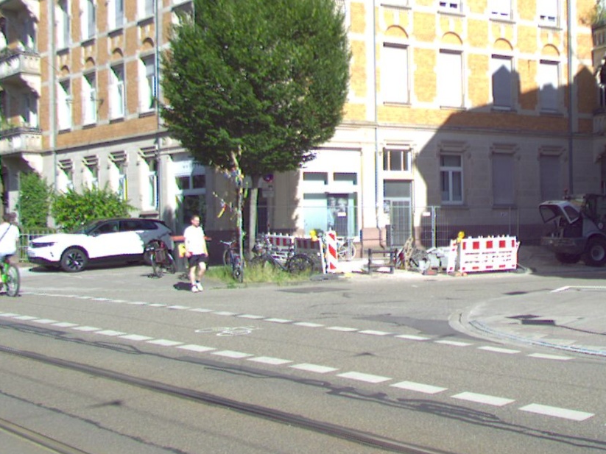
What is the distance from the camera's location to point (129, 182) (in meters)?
32.2

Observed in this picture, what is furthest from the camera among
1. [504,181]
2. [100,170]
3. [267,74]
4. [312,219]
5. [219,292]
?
[100,170]

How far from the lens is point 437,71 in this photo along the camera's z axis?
96.8ft

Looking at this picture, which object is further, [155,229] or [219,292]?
[155,229]

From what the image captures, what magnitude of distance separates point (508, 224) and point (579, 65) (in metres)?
8.06

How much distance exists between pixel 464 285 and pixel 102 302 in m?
8.18

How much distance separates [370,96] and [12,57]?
19631 millimetres

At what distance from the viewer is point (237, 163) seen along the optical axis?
19941 millimetres

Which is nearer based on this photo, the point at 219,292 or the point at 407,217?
the point at 219,292

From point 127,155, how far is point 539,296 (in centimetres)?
2217

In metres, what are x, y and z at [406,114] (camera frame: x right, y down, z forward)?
(4.14, -4.35, 28.89)

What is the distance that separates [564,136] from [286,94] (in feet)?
55.1

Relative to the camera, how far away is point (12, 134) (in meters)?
38.0

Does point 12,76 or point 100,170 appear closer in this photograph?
point 100,170

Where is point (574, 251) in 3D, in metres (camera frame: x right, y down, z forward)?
(9.13, 0.79, 23.83)

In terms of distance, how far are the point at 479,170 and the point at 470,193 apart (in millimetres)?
1045

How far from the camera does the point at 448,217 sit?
2950 centimetres

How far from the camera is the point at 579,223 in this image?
955 inches

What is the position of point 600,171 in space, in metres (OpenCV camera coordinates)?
(13.66, -2.49, 32.37)

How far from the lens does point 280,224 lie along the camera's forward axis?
27038 millimetres

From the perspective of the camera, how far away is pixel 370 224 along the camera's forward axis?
2813cm

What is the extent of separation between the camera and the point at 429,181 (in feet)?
96.0

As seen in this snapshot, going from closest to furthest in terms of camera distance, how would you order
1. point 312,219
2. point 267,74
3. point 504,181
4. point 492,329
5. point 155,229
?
point 492,329, point 267,74, point 155,229, point 312,219, point 504,181
